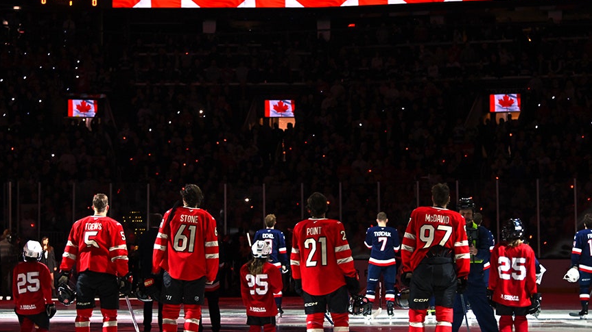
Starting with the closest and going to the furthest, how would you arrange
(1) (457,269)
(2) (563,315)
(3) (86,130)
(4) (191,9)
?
(1) (457,269) → (2) (563,315) → (3) (86,130) → (4) (191,9)

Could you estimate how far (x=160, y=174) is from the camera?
1258 inches

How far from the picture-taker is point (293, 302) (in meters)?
27.2

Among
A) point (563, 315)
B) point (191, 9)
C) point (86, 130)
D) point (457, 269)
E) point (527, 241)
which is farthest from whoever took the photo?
point (191, 9)

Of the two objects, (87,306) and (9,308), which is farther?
(9,308)

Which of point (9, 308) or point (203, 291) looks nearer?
point (203, 291)

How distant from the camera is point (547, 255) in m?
28.1

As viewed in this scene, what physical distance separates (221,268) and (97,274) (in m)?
9.00

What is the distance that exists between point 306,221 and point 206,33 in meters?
28.6

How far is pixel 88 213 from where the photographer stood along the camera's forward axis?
2814cm

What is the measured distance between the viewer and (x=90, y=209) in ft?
91.4

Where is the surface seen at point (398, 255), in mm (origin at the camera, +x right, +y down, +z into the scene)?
(2447, 2140, 25217)

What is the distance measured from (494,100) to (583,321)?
19.3m

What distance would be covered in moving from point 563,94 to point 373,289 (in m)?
14.9

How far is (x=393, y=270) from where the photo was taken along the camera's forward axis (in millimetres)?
21488

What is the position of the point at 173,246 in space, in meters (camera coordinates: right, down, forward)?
(-1.45, 0.96, 12.48)

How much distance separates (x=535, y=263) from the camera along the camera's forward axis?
1221cm

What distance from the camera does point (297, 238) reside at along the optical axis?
40.0 feet

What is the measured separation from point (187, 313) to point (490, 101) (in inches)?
1090

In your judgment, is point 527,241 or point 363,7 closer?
point 527,241

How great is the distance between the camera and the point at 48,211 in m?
27.8

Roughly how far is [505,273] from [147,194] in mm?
18203

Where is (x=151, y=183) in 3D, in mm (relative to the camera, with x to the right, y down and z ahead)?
(-4032, 500, 29298)
